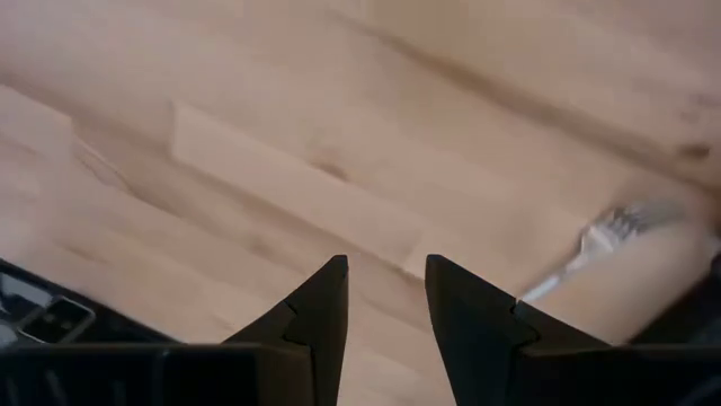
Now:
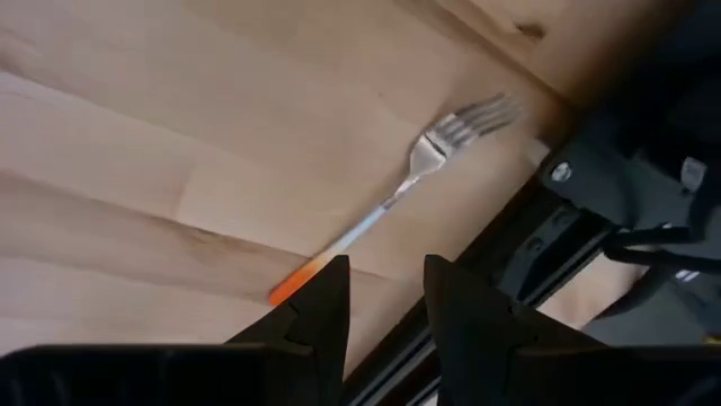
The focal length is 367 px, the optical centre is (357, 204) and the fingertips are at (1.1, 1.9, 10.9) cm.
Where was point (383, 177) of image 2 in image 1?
[558, 254]
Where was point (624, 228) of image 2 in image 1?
out of view
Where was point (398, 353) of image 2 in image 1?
out of view
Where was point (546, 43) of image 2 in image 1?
[712, 160]
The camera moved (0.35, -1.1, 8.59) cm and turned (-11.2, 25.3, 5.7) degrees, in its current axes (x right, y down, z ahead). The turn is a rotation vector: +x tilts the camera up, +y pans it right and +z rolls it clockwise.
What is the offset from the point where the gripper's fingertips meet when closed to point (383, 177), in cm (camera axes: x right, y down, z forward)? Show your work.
In image 1: (558, 254)
Lens distortion: small
With the camera's turn undone = (558, 254) rotated by (11.2, -25.3, -5.7) degrees = (378, 169)
Parallax in y = 169 - 177 = -8 px, too small to triangulate
Depth ≈ 18.0 cm
Right of the camera = (x - centre x) · depth / focal length = (383 - 357) · 18.0 / 367 = 1.3 cm
Down from the camera = (y - centre y) · depth / focal length = (177 - 204) · 18.0 / 367 = -1.3 cm
Offset = (right, down, depth) - fingertips = (1.3, -1.3, 18.0) - (1.1, 1.9, 10.9) = (0.2, -3.2, 7.1) cm
Is that point where the fingertips would close? no
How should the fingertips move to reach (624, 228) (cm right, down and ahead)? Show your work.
In image 1: out of view, so can't triangulate
Depth ≈ 19.3 cm
Right of the camera ≈ 14.3 cm
Down from the camera ≈ 1.2 cm
Offset = (right, down, depth) - fingertips = (14.3, 1.2, 19.3) - (1.1, 1.9, 10.9) = (13.2, -0.7, 8.4) cm
Is that point where the fingertips would close? no
